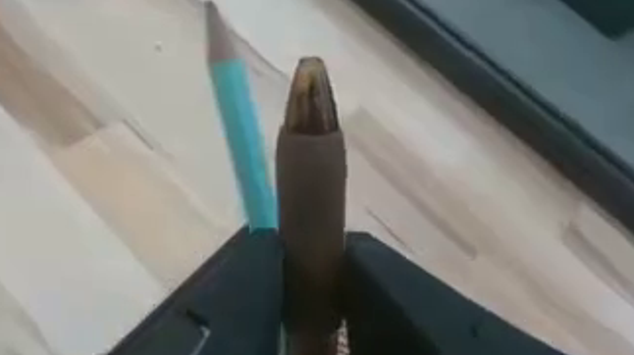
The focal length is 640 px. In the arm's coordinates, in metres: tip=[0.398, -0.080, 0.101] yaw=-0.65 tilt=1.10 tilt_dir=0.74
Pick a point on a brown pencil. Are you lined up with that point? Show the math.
Brown pencil: at (307, 161)
Where the gripper would land if lowered vertically: (313, 252)
Offset right in the picture ≈ -0.010 m
Offset up in the picture ≈ 0.001 m
Picture right, in the arm's axes = (cos(yaw), sin(yaw)) = (cos(-0.65), sin(-0.65)) = (0.796, -0.605)
Picture up, in the arm's axes = (-sin(yaw), cos(yaw)) = (0.605, 0.796)
Move = offset right × picture right + offset up × picture up = -0.010 × (0.796, -0.605) + 0.001 × (0.605, 0.796) = (-0.007, 0.007) m
Goal = tip + move = (0.398, -0.080) + (-0.007, 0.007) = (0.391, -0.073) m
Distance to move = √((-0.007)² + 0.007²) = 0.010 m
Lined up (within 0.02 m)? 0.010 < 0.02, so yes
